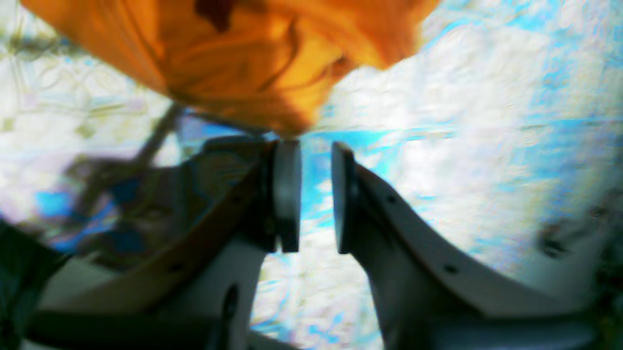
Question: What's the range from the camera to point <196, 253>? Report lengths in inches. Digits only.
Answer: 2.5

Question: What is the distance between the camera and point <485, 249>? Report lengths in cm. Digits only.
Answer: 39.3

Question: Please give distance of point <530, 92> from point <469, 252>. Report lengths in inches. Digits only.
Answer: 8.6

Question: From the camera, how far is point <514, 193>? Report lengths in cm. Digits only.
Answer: 37.4

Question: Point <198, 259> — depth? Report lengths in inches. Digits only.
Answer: 2.4

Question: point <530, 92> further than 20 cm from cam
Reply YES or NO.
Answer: YES

